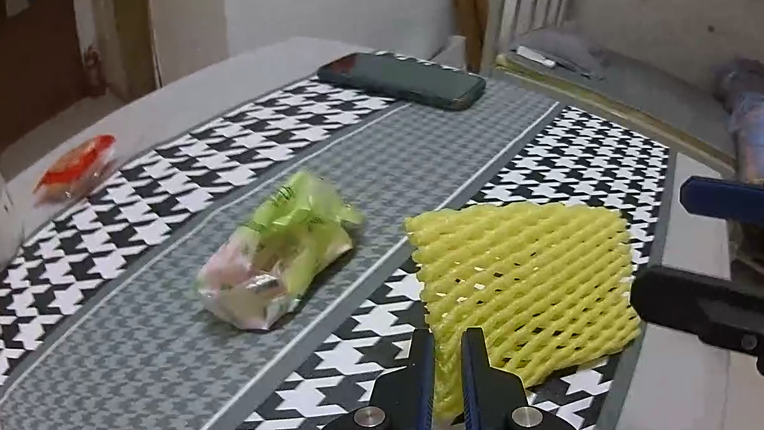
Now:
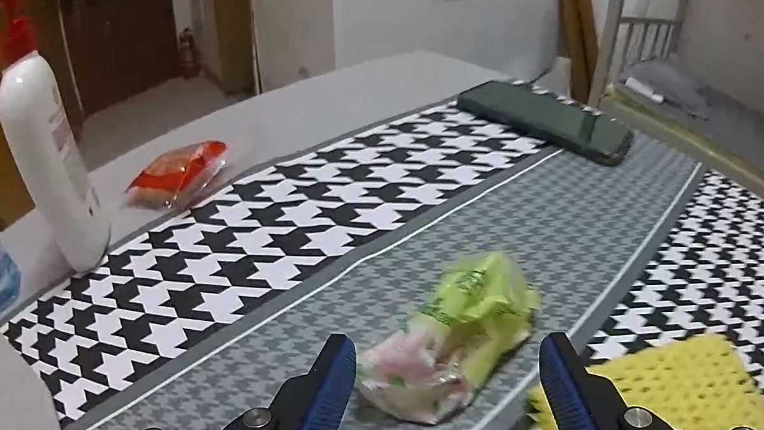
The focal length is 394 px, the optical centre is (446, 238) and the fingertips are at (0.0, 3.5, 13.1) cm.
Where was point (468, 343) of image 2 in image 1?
[287, 254]
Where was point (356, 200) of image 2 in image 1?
[219, 165]
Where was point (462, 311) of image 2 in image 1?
[271, 220]
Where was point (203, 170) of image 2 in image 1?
[95, 161]
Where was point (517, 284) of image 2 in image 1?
[326, 197]
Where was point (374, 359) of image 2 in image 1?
[205, 271]
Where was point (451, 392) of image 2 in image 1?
[274, 296]
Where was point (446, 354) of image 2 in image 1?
[267, 264]
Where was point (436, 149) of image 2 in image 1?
[293, 116]
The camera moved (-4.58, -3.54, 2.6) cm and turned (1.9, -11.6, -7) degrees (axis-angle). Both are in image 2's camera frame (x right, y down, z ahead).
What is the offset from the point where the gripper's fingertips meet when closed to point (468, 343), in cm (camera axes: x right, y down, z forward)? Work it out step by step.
In image 1: (287, 254)
Lens distortion: too large to triangulate
Estimated depth ≈ 14.8 cm
Right of the camera = (x - centre x) · depth / focal length = (468 - 446) · 14.8 / 394 = 0.8 cm
Down from the camera = (y - centre y) · depth / focal length = (343 - 238) · 14.8 / 394 = 3.9 cm
From the fingertips = (right, down, depth) - fingertips = (0.8, 3.9, 14.8) - (0.0, 3.5, 13.1) = (0.8, 0.4, 1.7) cm
Is that point where the fingertips would close? no
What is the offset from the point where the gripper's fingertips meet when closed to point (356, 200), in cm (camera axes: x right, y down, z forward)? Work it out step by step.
In image 1: (219, 165)
Lens distortion: too large to triangulate
Estimated depth ≈ 24.9 cm
Right of the camera = (x - centre x) · depth / focal length = (356 - 446) · 24.9 / 394 = -5.7 cm
Down from the camera = (y - centre y) · depth / focal length = (200 - 238) · 24.9 / 394 = -2.4 cm
From the fingertips = (right, down, depth) - fingertips = (-5.7, -2.4, 24.9) - (0.0, 3.5, 13.1) = (-5.7, -5.9, 11.8) cm
Is that point where the fingertips would close? no
